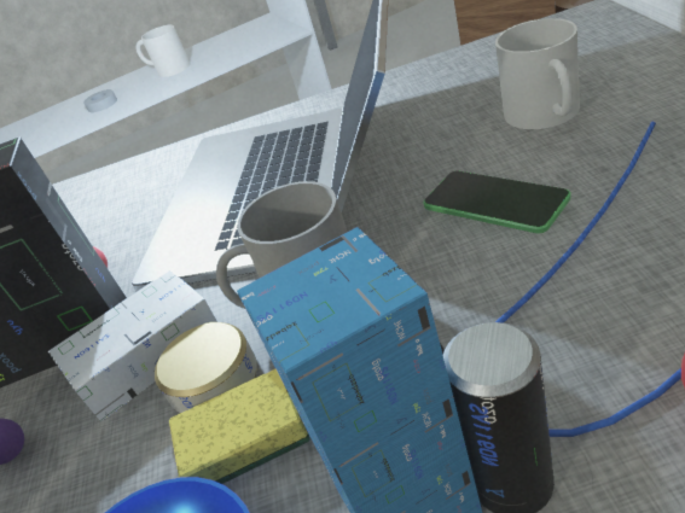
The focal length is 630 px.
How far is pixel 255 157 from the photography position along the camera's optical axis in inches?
34.21

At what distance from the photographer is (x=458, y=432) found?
35.2 centimetres

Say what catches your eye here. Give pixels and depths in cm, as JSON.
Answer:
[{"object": "phone", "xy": [498, 200], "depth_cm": 65.5}, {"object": "box", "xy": [129, 343], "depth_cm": 57.5}, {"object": "mug", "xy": [539, 73], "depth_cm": 71.3}]

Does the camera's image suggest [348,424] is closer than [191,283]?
Yes

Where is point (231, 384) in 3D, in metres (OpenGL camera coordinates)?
(-0.094, -0.108, -0.534)

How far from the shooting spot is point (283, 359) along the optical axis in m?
0.280

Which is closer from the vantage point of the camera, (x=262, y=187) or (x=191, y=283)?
(x=191, y=283)

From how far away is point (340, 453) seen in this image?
31.6 centimetres

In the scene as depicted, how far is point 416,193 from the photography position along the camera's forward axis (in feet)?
2.365

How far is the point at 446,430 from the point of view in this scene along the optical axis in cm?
34.6

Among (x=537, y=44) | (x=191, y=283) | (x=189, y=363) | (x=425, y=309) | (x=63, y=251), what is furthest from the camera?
(x=537, y=44)

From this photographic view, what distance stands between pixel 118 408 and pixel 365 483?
0.326 meters

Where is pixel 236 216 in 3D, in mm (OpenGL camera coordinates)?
(-127, 48, -762)

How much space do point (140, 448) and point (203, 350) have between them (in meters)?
0.096

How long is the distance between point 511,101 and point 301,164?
0.890 ft

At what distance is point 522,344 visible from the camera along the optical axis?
339 millimetres

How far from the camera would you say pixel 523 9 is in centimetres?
182.2
